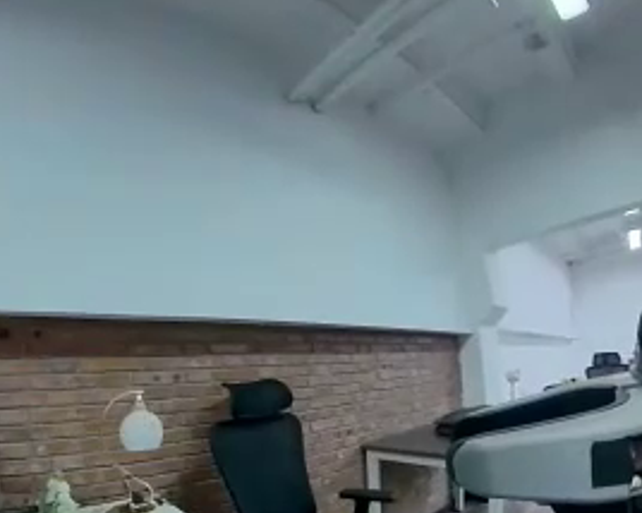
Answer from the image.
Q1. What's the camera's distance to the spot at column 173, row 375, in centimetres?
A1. Depth: 130.0 cm.

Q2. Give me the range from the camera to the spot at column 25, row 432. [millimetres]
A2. 840 mm or so.

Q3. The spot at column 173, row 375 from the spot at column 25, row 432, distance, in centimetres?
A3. Estimated: 60.9 cm.

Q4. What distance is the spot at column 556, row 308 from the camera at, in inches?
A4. Depth: 165.2 in.

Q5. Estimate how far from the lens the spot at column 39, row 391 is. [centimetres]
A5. Maybe 92.7 cm.

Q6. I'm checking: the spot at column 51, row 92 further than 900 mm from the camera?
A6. Yes

